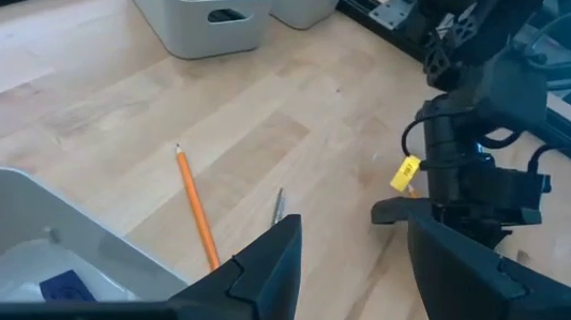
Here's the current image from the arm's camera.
Best lateral move for the gripper to line up with the orange pencil located at x=192, y=194: left.
Looking at the grey bin located at x=42, y=239, you'd find the gripper off to the right in this shot.
